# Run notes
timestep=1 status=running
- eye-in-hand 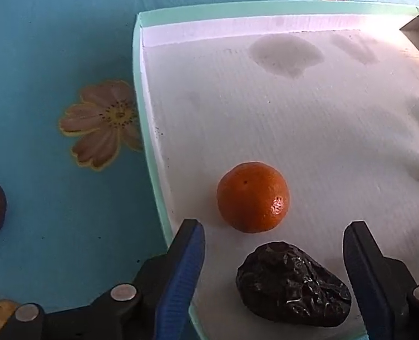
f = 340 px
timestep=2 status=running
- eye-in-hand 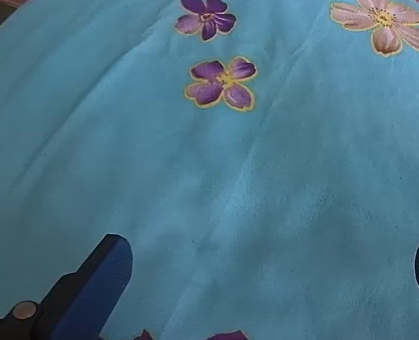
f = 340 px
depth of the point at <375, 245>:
14 centimeters.
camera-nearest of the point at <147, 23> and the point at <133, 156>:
The point at <133, 156>.
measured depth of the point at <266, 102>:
18 centimeters.
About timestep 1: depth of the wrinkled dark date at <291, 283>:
14 centimeters.
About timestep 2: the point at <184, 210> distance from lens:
16 centimeters.
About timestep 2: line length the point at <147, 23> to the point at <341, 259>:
19 centimeters.
